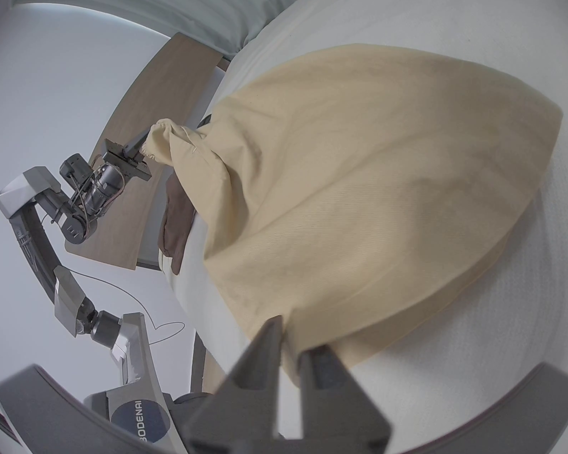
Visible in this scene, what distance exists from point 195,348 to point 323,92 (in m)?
1.443

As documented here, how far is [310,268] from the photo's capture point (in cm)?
9.5

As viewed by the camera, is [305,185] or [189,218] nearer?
[305,185]

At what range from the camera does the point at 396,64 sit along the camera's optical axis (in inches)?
3.40

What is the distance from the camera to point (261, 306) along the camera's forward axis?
11.2 centimetres

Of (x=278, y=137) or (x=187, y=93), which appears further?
(x=187, y=93)

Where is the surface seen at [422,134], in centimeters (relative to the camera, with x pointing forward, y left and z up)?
(7.6, -7.2, 4.8)

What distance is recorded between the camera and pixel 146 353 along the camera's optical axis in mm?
318

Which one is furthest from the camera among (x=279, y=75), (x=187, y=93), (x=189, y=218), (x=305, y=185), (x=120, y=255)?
(x=187, y=93)

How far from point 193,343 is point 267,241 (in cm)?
134.0

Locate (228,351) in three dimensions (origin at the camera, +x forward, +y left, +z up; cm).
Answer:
(21.5, 7.5, -16.7)

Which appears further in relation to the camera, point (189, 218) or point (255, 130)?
point (189, 218)

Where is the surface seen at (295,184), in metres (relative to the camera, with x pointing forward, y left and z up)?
(0.123, -0.008, 0.029)

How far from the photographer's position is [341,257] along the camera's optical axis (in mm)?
87

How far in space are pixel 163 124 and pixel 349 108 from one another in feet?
0.945

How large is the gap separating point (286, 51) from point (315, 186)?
0.448 metres

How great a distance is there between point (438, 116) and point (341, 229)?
86 millimetres

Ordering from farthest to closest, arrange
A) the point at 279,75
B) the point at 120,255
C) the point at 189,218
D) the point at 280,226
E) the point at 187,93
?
the point at 187,93
the point at 120,255
the point at 189,218
the point at 279,75
the point at 280,226

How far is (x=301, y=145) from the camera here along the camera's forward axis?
0.419ft

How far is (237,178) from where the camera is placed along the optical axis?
7.10 inches

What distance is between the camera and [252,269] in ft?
0.343

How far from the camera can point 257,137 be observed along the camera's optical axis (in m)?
0.178

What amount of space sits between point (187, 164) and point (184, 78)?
117.1cm
